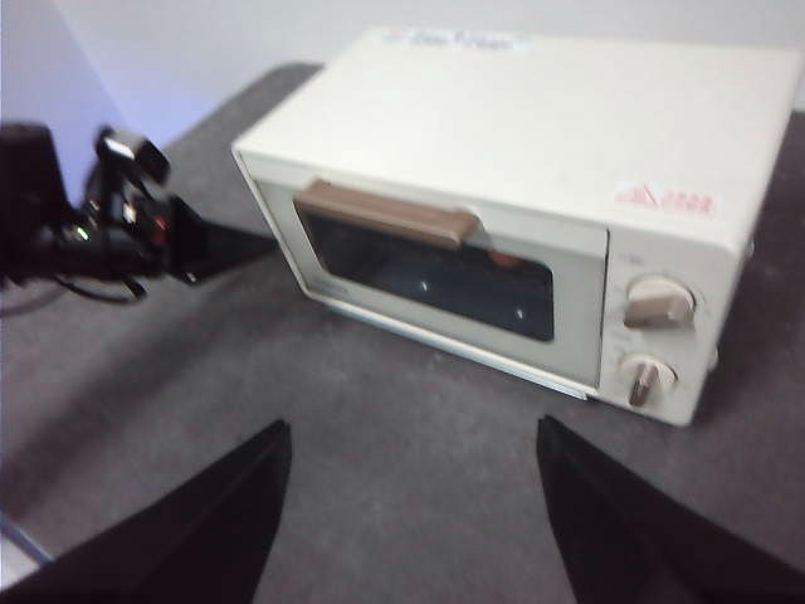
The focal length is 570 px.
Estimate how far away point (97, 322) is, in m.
0.633
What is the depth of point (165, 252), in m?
0.462
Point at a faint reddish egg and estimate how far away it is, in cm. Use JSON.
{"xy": [503, 261], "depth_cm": 38.4}
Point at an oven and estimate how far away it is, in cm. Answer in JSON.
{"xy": [503, 126], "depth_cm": 38.5}
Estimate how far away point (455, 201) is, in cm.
35.6
